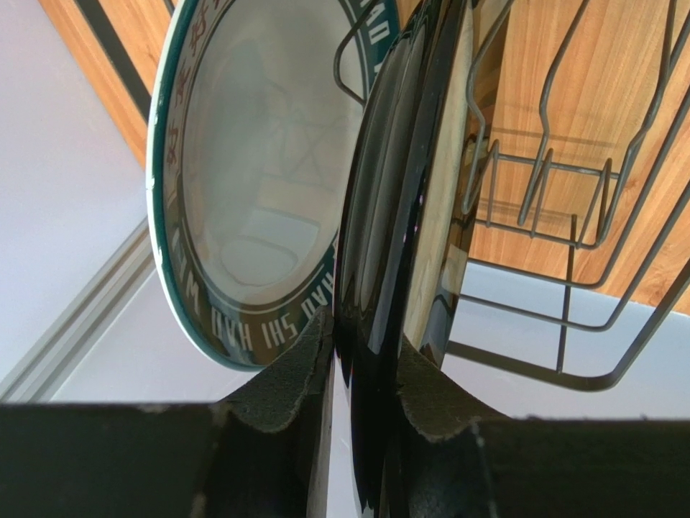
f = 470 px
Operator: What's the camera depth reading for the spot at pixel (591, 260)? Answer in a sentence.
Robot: Measured from the camera, the spot at pixel (591, 260) is 34.2 centimeters away.
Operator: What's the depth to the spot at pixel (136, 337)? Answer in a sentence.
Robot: The spot at pixel (136, 337) has a depth from the camera of 47.2 centimeters.
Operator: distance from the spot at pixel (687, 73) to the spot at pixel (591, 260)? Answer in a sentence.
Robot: The segment joining the spot at pixel (687, 73) and the spot at pixel (591, 260) has a length of 15.2 centimeters.
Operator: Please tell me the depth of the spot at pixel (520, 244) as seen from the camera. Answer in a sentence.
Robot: The spot at pixel (520, 244) lies at roughly 35.9 centimeters from the camera.
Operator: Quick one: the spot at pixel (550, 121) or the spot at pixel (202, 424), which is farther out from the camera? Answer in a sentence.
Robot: Of the spot at pixel (202, 424) and the spot at pixel (550, 121), the one farther from the camera is the spot at pixel (550, 121).
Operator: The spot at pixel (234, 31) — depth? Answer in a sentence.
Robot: The spot at pixel (234, 31) sits 15.9 centimeters from the camera.
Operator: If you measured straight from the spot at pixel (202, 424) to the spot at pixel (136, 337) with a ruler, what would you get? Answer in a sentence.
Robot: The segment joining the spot at pixel (202, 424) and the spot at pixel (136, 337) has a length of 48.7 centimeters.
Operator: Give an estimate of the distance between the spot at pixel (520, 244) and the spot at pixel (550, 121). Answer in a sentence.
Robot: Measured in 3D, the distance from the spot at pixel (520, 244) to the spot at pixel (550, 121) is 11.2 centimeters.
